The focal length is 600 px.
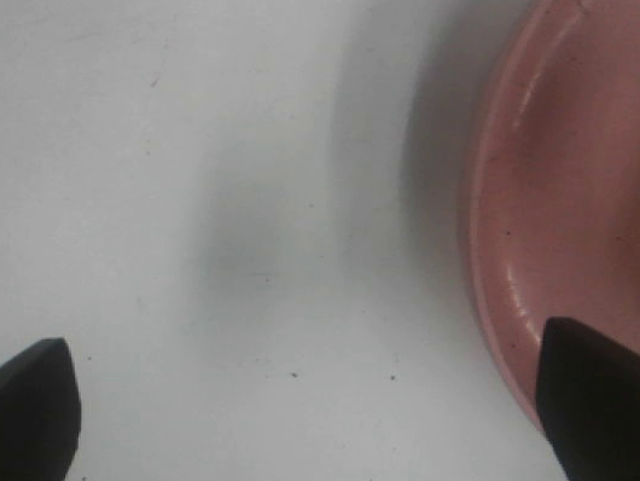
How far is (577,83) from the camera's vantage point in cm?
19.7

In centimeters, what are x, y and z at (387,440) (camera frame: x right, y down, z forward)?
(2.4, 7.1, 21.9)

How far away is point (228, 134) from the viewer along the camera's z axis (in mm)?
192

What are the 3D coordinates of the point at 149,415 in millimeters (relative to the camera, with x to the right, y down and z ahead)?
(-58, 59, 207)

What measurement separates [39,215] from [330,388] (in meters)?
0.112

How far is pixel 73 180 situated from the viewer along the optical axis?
7.37 inches

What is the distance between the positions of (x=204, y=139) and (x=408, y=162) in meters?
0.068

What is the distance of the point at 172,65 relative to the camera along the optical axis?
18.4cm

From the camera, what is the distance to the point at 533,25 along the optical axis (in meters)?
0.192

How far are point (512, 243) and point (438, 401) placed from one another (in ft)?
0.202

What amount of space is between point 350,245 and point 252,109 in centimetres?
5.6

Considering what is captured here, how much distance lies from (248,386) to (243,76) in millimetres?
104

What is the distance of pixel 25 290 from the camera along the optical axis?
193mm

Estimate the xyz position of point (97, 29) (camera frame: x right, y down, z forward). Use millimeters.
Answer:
(-67, -64, 179)

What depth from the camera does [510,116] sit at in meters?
0.196

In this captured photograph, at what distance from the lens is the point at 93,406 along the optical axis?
8.01 inches

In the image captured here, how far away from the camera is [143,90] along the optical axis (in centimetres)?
18.4

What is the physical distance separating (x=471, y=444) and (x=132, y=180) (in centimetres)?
15.0

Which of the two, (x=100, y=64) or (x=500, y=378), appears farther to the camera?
(x=500, y=378)
